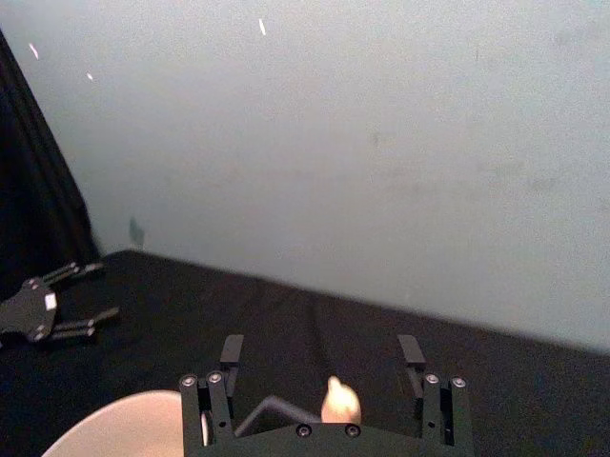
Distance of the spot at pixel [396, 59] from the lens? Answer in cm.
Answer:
36.7 cm
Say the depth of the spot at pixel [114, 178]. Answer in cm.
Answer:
78.6 cm
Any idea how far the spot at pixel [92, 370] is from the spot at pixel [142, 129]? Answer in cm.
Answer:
39.9 cm
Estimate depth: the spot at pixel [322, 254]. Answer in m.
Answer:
0.530 m
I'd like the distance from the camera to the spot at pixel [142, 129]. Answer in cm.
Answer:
65.6 cm
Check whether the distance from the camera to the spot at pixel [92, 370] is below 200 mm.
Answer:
No
